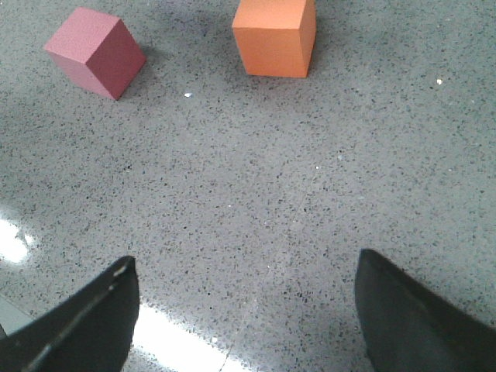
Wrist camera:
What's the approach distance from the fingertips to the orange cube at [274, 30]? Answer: Roughly 248 mm.
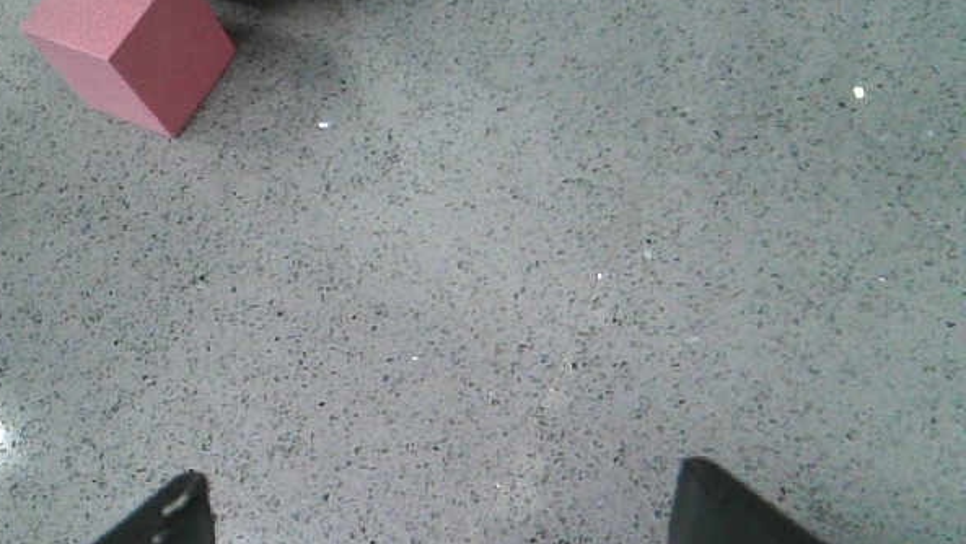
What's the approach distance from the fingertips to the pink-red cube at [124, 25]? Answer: Roughly 282 mm.
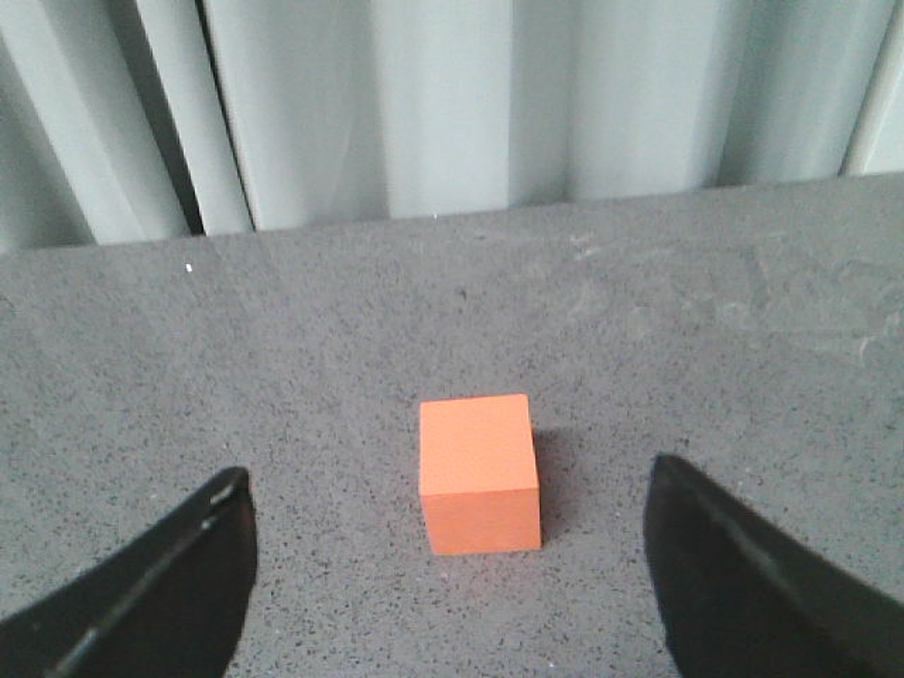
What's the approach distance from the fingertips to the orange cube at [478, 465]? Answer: Roughly 204 mm.
